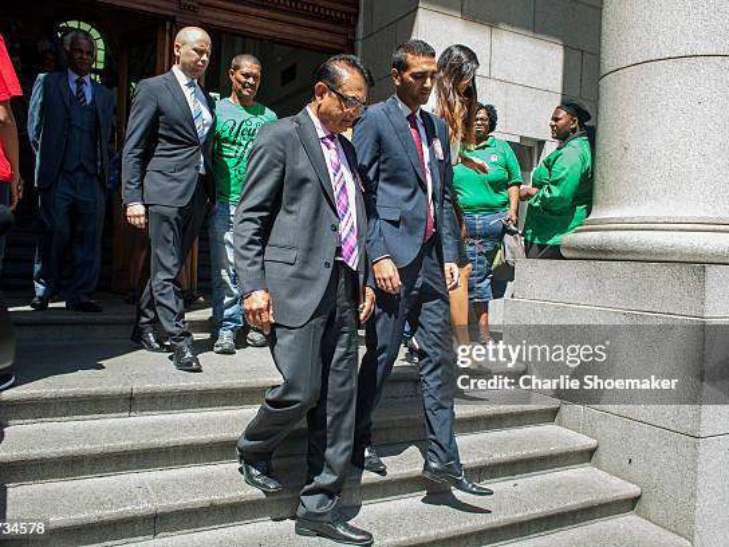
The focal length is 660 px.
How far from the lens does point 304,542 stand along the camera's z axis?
3132 mm

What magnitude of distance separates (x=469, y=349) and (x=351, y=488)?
1835mm

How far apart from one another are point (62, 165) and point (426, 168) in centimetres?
336

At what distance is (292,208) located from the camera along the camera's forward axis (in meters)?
3.09

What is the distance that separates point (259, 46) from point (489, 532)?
39.1 ft

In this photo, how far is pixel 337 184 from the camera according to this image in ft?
10.6

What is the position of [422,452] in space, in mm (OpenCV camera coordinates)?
(353, 1084, 4022)

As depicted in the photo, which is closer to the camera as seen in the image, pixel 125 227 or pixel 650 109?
pixel 650 109

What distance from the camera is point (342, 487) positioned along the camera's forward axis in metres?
3.19

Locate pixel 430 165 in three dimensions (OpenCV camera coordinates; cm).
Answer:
(37, -60, 368)

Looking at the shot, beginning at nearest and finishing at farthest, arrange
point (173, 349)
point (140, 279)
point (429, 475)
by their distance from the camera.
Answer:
1. point (429, 475)
2. point (173, 349)
3. point (140, 279)

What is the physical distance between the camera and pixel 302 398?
2997mm

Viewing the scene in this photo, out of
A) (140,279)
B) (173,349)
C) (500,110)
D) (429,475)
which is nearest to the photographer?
(429,475)

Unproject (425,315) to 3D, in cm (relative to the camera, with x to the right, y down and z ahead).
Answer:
(33, 23, 362)

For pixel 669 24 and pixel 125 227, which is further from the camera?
pixel 125 227

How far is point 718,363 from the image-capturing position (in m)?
3.93

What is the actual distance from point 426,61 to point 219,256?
230cm

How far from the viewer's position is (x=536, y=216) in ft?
18.5

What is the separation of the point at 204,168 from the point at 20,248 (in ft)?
17.5

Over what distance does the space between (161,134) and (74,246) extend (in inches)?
66.7

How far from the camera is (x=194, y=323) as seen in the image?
566cm

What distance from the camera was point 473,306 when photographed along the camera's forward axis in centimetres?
572

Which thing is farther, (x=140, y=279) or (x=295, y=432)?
(x=140, y=279)
